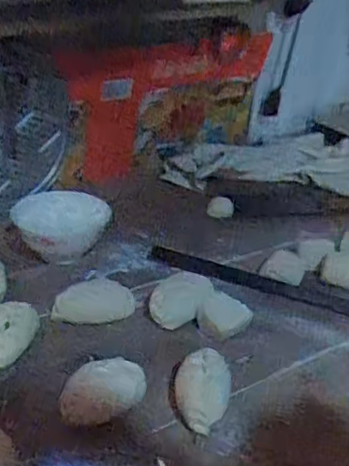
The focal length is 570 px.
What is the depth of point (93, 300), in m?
0.76
